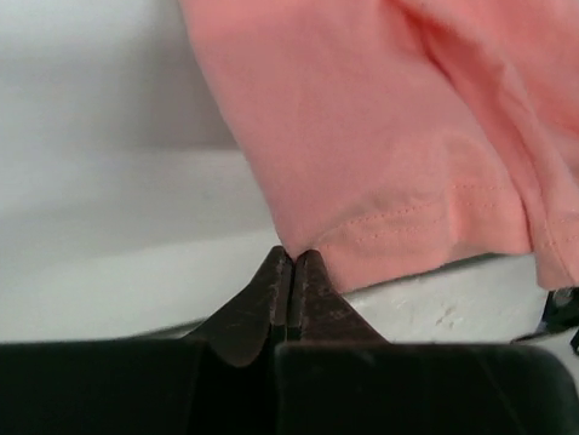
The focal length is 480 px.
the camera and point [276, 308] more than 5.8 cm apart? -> yes
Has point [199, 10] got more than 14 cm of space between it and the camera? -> yes
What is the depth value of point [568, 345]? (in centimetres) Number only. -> 46.0
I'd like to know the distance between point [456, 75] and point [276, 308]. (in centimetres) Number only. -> 16.6
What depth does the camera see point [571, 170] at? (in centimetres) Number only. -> 20.5
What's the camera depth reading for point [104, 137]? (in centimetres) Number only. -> 21.8
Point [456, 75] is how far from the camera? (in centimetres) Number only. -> 21.5
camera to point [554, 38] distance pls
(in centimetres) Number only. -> 21.9
